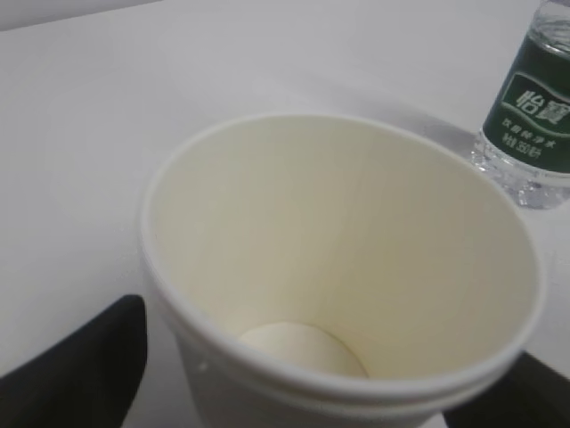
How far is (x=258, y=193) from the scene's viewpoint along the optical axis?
0.116 m

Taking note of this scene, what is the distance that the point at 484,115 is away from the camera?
0.310m

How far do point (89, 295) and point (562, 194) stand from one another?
0.741ft

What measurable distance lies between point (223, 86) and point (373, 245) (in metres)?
0.212

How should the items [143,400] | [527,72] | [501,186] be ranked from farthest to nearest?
[501,186]
[527,72]
[143,400]

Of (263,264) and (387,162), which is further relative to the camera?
(263,264)

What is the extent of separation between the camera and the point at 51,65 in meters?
0.299

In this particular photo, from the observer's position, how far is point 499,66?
391 mm

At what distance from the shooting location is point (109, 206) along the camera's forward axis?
0.198 metres

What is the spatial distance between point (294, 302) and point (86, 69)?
0.237m

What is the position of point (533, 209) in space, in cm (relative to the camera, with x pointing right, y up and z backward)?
(13.0, -0.5, -23.1)

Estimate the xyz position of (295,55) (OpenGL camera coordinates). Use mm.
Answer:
(8, 117, -359)

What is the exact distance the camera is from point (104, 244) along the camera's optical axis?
180 millimetres

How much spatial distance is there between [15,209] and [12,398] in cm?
14.7

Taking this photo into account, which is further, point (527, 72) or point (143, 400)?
point (527, 72)

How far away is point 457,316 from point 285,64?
0.280 metres

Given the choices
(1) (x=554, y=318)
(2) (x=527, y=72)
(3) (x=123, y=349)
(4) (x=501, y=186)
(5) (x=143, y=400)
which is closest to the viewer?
(3) (x=123, y=349)

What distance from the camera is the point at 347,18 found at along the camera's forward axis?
453mm

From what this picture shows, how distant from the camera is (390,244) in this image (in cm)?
11.7

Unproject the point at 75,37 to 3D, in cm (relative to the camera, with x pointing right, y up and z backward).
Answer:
(-16.2, 12.5, -34.1)

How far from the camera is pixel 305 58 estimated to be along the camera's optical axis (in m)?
0.357

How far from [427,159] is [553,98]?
134 mm
